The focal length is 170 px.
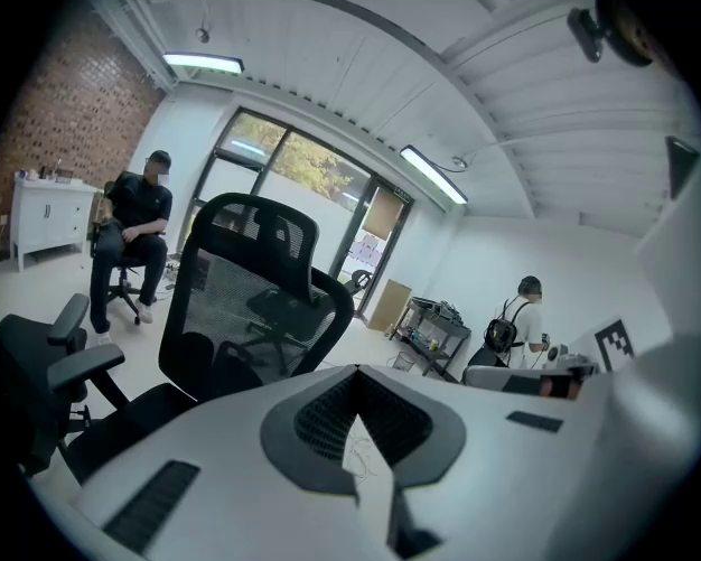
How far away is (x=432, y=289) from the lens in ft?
9.387

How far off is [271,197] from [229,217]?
7.995 ft

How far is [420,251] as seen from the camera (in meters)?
2.956

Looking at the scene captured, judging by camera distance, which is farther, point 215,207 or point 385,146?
point 385,146

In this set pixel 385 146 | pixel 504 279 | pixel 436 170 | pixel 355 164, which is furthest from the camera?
pixel 355 164

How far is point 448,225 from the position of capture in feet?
9.162

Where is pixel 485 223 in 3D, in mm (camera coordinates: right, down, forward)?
(2237, -960, 2292)

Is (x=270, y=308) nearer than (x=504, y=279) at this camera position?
Yes

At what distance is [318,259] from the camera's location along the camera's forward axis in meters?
2.761

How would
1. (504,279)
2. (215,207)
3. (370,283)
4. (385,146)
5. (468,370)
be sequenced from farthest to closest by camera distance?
1. (370,283)
2. (385,146)
3. (504,279)
4. (215,207)
5. (468,370)

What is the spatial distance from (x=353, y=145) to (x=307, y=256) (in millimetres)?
2698

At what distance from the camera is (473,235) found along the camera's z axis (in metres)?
2.448

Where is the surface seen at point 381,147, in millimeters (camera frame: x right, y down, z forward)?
(459, -2032, 2169)

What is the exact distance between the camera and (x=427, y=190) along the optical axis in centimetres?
259.9

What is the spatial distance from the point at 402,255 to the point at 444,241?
825mm

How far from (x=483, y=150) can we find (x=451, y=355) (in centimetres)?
271.7

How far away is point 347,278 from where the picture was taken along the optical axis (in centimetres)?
302.1

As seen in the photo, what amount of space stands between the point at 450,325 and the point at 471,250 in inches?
53.27

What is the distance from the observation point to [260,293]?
35.1 centimetres

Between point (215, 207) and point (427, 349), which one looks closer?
point (215, 207)

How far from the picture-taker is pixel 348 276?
3.015 m

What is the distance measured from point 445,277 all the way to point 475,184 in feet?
5.184

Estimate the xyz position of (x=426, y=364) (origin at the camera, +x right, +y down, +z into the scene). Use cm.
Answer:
(114.2, 127.7, 228.2)
